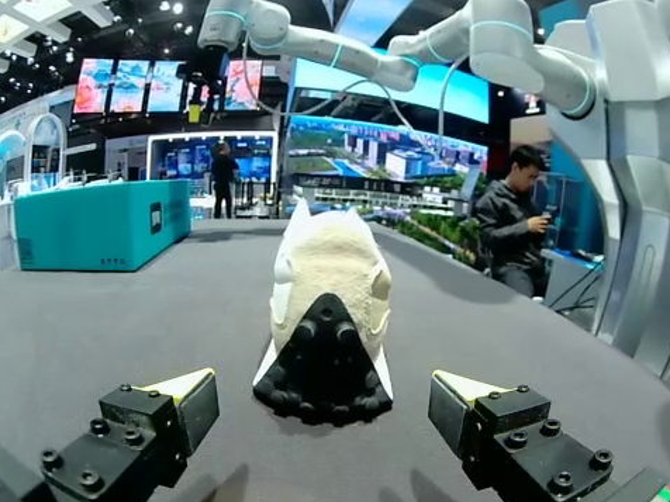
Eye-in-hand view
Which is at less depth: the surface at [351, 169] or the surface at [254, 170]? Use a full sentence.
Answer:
Of the surface at [351, 169] and the surface at [254, 170], the one in front from the camera's view is the surface at [351, 169].
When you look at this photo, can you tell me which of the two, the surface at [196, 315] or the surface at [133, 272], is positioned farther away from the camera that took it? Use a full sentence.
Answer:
Depth comparison of the surface at [196, 315] and the surface at [133, 272]: the farther is the surface at [133, 272].
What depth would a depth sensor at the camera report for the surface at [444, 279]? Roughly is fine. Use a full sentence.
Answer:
The depth of the surface at [444, 279] is 0.5 metres.
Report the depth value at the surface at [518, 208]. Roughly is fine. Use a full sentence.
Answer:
The distance from the camera to the surface at [518, 208] is 1.5 metres.
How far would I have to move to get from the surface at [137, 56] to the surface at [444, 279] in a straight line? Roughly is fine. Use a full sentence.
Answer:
Between the surface at [137, 56] and the surface at [444, 279], the distance is 6.9 metres.
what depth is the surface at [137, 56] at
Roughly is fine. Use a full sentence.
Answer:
Looking through the camera, the surface at [137, 56] is about 4.1 metres away.
